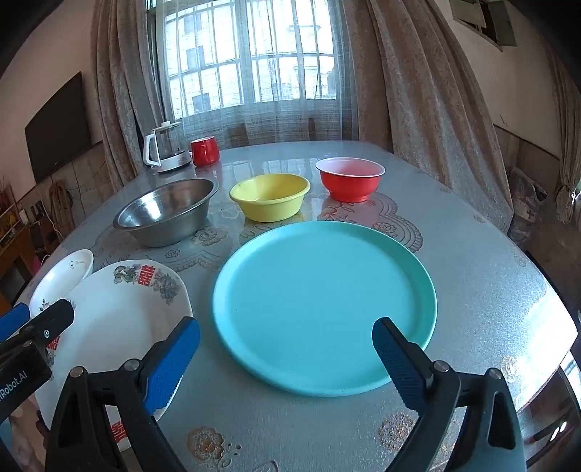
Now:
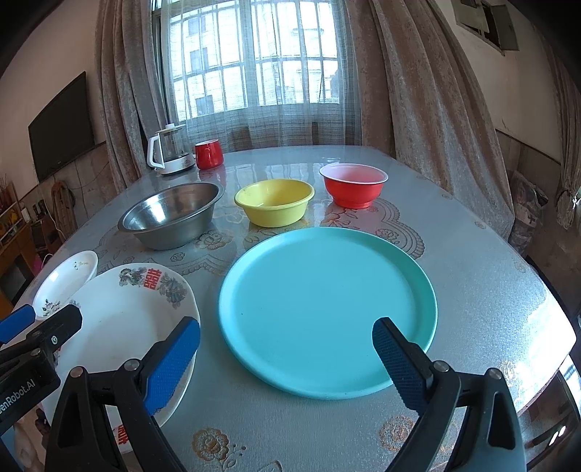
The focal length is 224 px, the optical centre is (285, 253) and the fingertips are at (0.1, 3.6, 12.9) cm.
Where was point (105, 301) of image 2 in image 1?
[100, 299]
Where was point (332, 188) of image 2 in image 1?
[329, 182]
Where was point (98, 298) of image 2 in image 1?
[93, 296]
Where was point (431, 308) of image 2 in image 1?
[430, 304]
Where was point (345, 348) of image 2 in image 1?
[343, 345]
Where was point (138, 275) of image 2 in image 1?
[132, 272]
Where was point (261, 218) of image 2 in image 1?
[256, 213]
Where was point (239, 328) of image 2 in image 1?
[233, 324]
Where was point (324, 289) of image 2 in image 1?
[320, 285]
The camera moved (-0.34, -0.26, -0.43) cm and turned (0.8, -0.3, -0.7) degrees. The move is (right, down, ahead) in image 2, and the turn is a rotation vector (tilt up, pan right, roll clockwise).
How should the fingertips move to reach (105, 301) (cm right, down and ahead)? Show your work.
In image 1: (100, 299)
Lens distortion: too large to triangulate
Estimated depth ≈ 18.0 cm
Right of the camera ≈ -19.7 cm
Down from the camera ≈ 5.3 cm
Offset = (right, down, depth) - fingertips = (-19.7, 5.3, 18.0) - (0.1, 3.6, 12.9) = (-19.8, 1.7, 5.1) cm
Between the fingers? no
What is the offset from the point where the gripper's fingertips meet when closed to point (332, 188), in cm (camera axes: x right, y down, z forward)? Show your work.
In image 1: (329, 182)
Lens distortion: small
Corrected for the turn = (329, 182) rotated by (-0.8, 0.3, 0.7) degrees = (331, 186)
Disparity in y = 186 - 188 = -2 px, too small to triangulate
Estimated depth ≈ 33.2 cm
Right of the camera ≈ 7.3 cm
Down from the camera ≈ -10.1 cm
Offset = (right, down, depth) - fingertips = (7.3, -10.1, 33.2) - (0.1, 3.6, 12.9) = (7.2, -13.7, 20.3) cm
Between the fingers? no
